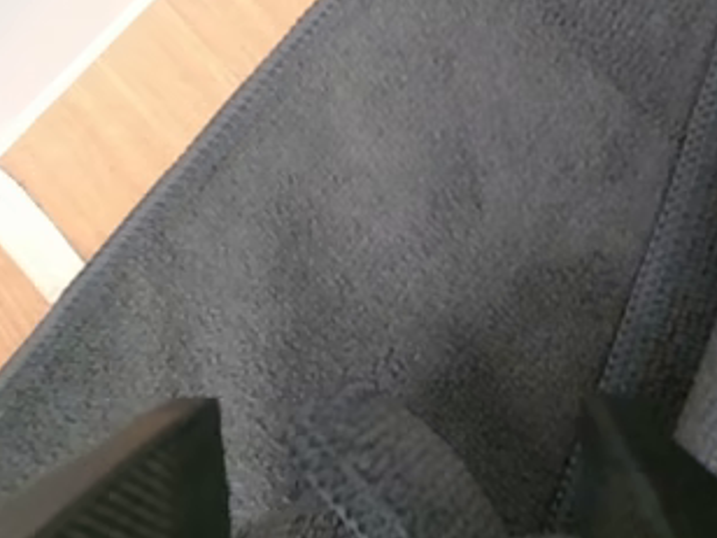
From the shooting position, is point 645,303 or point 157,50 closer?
point 645,303

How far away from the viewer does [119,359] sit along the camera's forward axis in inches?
7.96

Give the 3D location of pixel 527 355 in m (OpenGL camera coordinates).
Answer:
(0.033, -0.017, -0.176)

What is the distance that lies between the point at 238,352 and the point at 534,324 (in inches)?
2.42

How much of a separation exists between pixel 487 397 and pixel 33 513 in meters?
0.104

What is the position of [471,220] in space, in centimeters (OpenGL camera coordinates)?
(2.3, 1.0, -18.2)

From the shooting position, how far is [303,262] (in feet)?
0.630

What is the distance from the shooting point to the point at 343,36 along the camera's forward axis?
19.6 centimetres

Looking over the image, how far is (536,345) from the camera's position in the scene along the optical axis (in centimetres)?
17.5

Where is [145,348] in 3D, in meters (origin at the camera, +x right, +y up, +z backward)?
(-0.044, -0.016, -0.201)

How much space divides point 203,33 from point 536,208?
8.8 centimetres

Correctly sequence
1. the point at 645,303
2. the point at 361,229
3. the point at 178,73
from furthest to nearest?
the point at 178,73, the point at 361,229, the point at 645,303

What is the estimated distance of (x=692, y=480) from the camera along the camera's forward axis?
0.282ft

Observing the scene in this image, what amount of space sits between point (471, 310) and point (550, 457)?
0.105 ft

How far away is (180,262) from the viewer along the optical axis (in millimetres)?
200

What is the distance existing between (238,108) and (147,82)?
1.06 inches

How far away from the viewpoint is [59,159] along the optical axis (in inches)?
8.61

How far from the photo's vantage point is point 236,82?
20.7cm

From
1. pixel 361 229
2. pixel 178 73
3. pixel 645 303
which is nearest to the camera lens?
pixel 645 303

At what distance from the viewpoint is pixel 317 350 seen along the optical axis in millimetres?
189

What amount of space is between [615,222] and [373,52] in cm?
6.3

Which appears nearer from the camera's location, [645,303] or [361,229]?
[645,303]

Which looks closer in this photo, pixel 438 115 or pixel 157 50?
pixel 438 115
